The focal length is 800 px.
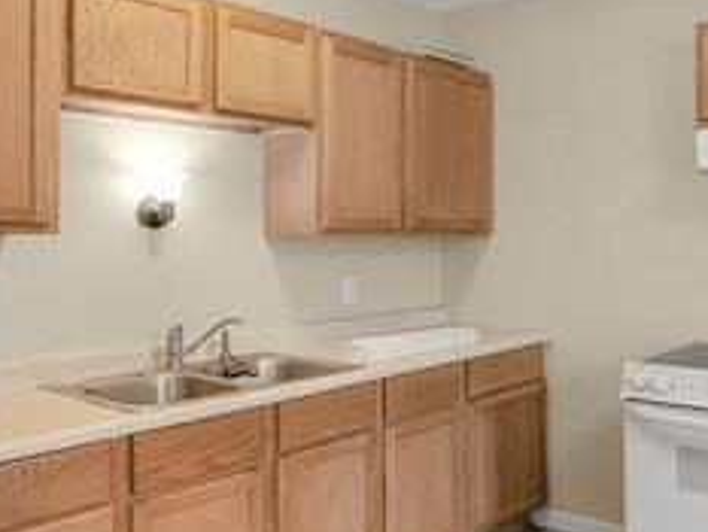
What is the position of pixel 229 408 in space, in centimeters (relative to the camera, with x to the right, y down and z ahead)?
(-34, 43, 251)

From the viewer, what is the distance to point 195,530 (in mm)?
2452

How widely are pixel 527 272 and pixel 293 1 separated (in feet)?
5.36

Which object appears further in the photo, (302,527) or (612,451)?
(612,451)

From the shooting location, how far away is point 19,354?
2.80 meters

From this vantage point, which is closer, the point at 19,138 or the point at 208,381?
the point at 19,138

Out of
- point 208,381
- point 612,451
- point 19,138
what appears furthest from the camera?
point 612,451

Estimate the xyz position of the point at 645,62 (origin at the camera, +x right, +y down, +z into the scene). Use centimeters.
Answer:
(130, -90, 333)

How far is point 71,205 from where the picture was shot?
2.92 m

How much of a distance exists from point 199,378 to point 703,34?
2244mm

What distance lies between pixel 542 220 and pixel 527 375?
746 millimetres

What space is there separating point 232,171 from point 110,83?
77 centimetres

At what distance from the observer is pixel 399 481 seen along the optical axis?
3058 mm

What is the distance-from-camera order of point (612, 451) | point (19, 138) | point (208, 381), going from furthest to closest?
point (612, 451) → point (208, 381) → point (19, 138)

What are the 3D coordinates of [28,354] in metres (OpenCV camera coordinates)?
(-1.01, 0.28, 2.82)

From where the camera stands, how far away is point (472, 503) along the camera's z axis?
335 centimetres

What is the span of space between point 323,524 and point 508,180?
1897 millimetres

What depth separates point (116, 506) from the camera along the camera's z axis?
89.9 inches

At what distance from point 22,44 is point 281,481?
1516 millimetres

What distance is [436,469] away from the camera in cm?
320

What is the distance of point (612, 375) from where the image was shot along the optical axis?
3.49m

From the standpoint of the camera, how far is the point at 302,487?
8.97 ft
